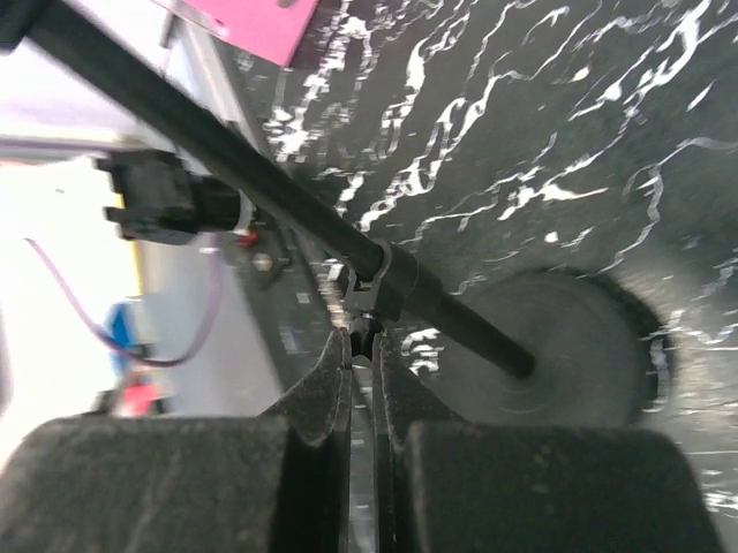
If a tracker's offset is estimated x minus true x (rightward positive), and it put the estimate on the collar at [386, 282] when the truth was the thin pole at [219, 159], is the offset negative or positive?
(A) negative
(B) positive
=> B
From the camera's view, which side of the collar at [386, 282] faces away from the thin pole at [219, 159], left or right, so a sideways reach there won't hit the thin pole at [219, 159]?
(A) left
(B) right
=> B
